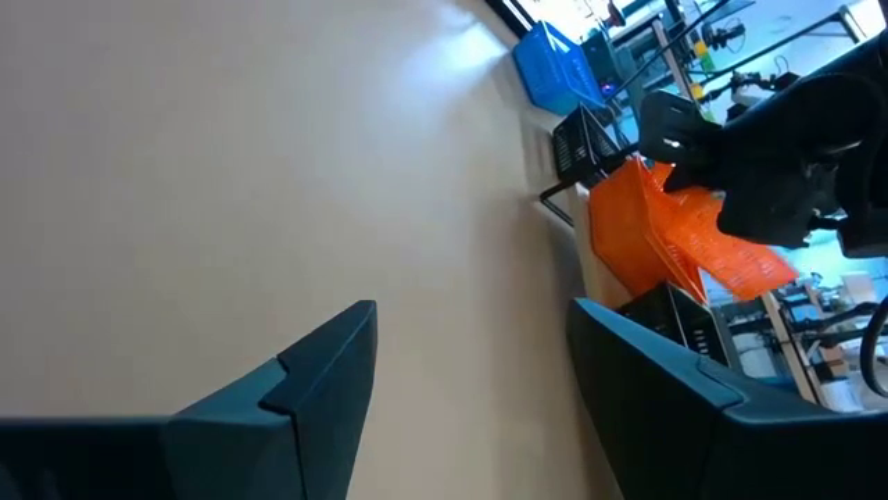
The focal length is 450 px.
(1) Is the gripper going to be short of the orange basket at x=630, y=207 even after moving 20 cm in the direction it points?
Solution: Yes.
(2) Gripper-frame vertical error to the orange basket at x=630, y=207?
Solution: Down: 6.7 cm.
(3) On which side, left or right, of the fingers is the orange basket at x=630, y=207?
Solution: Right.
